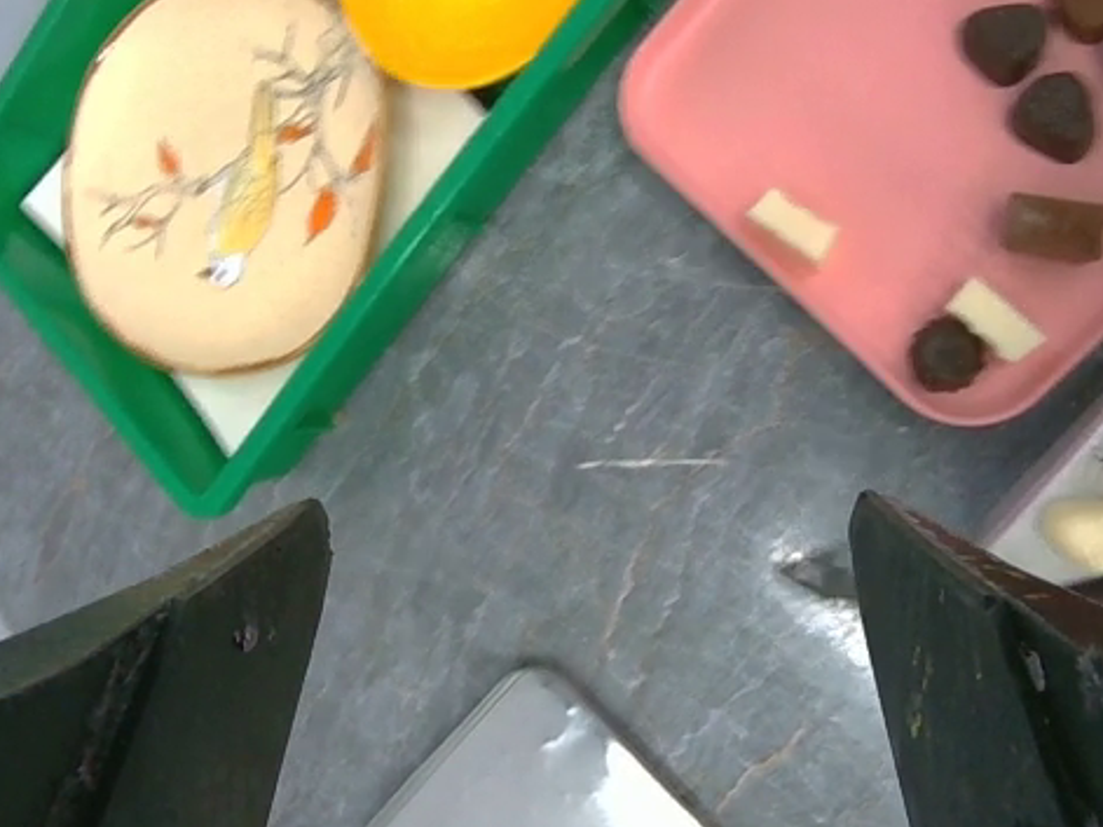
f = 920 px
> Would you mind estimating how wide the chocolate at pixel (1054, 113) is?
The width across the chocolate at pixel (1054, 113) works out to 0.030 metres.
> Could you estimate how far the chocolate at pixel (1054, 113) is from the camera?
The chocolate at pixel (1054, 113) lies at roughly 0.339 metres from the camera.
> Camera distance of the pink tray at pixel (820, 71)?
Along the camera's viewing axis, the pink tray at pixel (820, 71) is 0.382 metres out.
